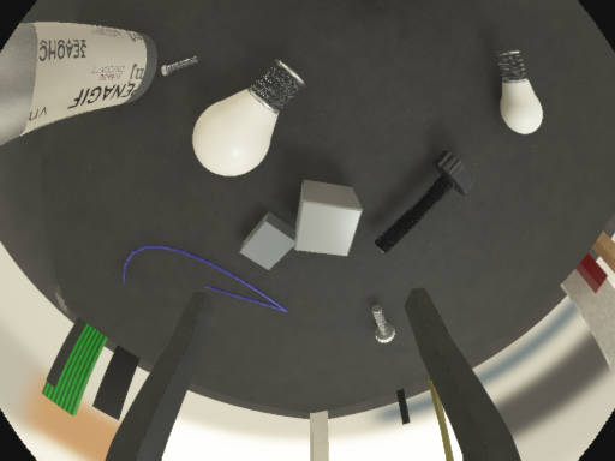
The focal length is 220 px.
Query: Which of the block seen at (269,241) and the cube seen at (327,217) is at the front, depth-wise?
Result: The cube is nearer the lens.
Query: Can you tell how far the bulb seen at (244,124) is from the camera? Round it.
Result: Its depth is about 4 in.
Query: How far off is the bolt seen at (429,198) from whoever took this picture? Round it.
Result: I'd say 6 in.
Query: Estimate the distance between the camera and the point at (267,346). Round it.
Result: It's 13 in away.
Query: Depth reading at the point at (309,285)? Round it.
Result: 10 in from the camera.
Query: Give me the depth of the point at (127,359). Round it.
Result: Maybe 41 in.
Query: What is the true 3D distance from the bulb seen at (244,124) to the block seen at (269,241)? Round it.
Result: Roughly 4 in.
